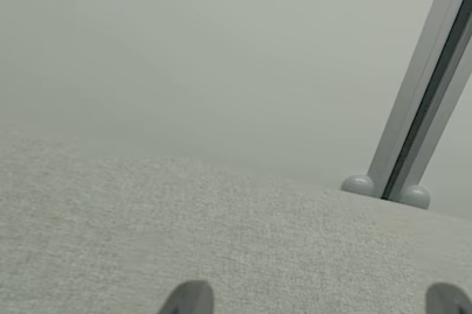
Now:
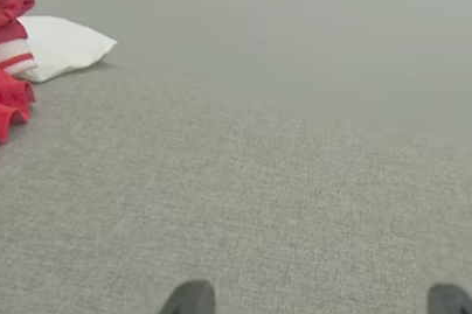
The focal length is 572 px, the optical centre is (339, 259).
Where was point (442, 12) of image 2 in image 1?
[330, 47]
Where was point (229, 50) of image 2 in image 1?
[101, 78]
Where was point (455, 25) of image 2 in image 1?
[344, 61]
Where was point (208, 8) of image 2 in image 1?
[75, 32]
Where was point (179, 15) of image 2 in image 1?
[42, 39]
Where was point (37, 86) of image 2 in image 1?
out of view
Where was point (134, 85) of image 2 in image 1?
out of view
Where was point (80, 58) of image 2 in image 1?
out of view
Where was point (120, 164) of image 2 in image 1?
out of view
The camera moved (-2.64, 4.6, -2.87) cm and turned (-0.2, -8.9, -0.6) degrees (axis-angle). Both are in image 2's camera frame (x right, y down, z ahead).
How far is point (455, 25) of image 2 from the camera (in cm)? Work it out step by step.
Same point in image 1: (344, 61)
Lens distortion: small
With the camera's turn undone = (344, 61) rotated by (0.2, 8.9, 0.6) degrees = (436, 57)
Disparity in y = 57 − 25 = 32 px
Pixels from centre = 57 − 259 = -202 px
Depth = (focal length × move down − pixels from centre × move ahead) ÷ disparity = (572 × 4.6 − (-202) × (-2.87)) ÷ 32 = (2631.2 − 579.74) ÷ 32 = 2051.46 ÷ 32 = 64.1 cm
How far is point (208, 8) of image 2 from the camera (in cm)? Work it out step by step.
Same point in image 1: (75, 32)
Lens distortion: small
With the camera's turn undone = (75, 32) rotated by (0.2, 8.9, 0.6) degrees = (178, 40)
Disparity in y = 40 − 8 = 32 px
Pixels from centre = 40 − 259 = -219 px
Depth = (focal length × move down − pixels from centre × move ahead) ÷ disparity = (572 × 4.6 − (-219) × (-2.87)) ÷ 32 = (2631.2 − 628.53) ÷ 32 = 2002.67 ÷ 32 = 62.6 cm
